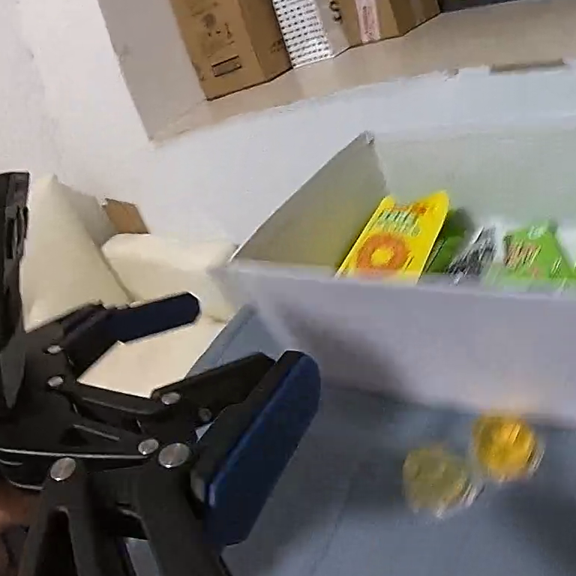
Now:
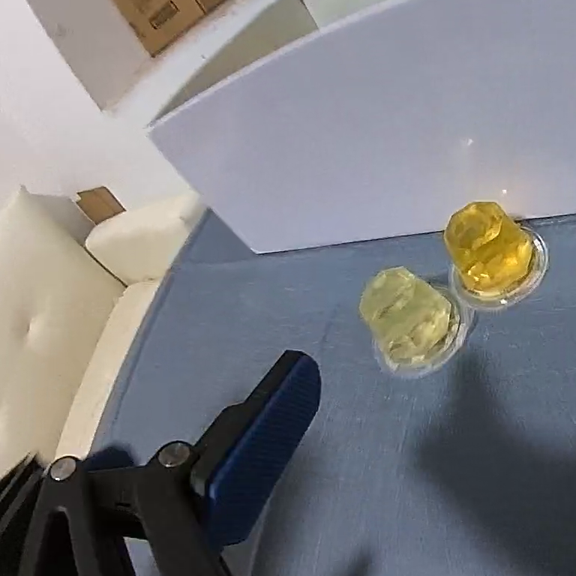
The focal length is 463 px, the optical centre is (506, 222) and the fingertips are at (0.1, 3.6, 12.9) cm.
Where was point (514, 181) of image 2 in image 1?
[526, 388]
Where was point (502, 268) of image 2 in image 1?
[509, 456]
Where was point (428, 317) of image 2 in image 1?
[449, 482]
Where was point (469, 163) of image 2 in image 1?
[492, 368]
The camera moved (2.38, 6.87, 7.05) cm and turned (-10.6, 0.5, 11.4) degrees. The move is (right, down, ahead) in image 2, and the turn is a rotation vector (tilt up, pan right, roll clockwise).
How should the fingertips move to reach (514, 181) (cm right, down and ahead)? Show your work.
In image 1: (526, 388)
Lens distortion: too large to triangulate
Estimated depth ≈ 19.9 cm
Right of the camera = (x - centre x) · depth / focal length = (514 - 506) · 19.9 / 463 = 0.3 cm
Down from the camera = (y - centre y) · depth / focal length = (181 - 222) · 19.9 / 463 = -1.8 cm
From the fingertips = (right, down, depth) - fingertips = (0.3, -1.8, 19.9) - (0.1, 3.6, 12.9) = (0.2, -5.4, 7.0) cm
Would the fingertips close on that exact spot? no
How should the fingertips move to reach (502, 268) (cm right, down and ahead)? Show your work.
In image 1: (509, 456)
Lens distortion: too large to triangulate
Estimated depth ≈ 18.9 cm
Right of the camera = (x - centre x) · depth / focal length = (502 - 506) · 18.9 / 463 = -0.2 cm
Down from the camera = (y - centre y) · depth / focal length = (268 - 222) · 18.9 / 463 = 1.9 cm
From the fingertips = (right, down, depth) - fingertips = (-0.2, 1.9, 18.9) - (0.1, 3.6, 12.9) = (-0.3, -1.7, 6.0) cm
Would the fingertips close on that exact spot? no
